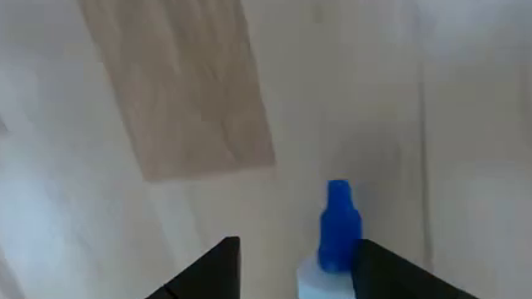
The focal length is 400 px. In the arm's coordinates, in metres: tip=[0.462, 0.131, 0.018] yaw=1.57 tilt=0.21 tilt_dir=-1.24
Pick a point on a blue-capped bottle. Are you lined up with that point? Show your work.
Blue-capped bottle: at (334, 287)
Spot straight below the gripper: (308, 209)
Error right in the image ≈ 0.010 m
Error up in the image ≈ -0.006 m
Image right, in the arm's axes = (cos(yaw), sin(yaw)) = (cos(1.57), sin(1.57)) = (0.001, 1.000)
Image up, in the arm's axes = (-sin(yaw), cos(yaw)) = (-1.000, 0.001)
Move = error right × image right + error up × image up = 0.010 × (0.001, 1.000) + (-0.006) × (-1.000, 0.001) = (0.006, 0.010) m
New position = tip + move = (0.462, 0.131) + (0.006, 0.010) = (0.468, 0.141) m
Length of the move = √(0.006² + 0.010²) = 0.012 m
Lined up (within 0.02 m)? 0.012 < 0.02, so yes
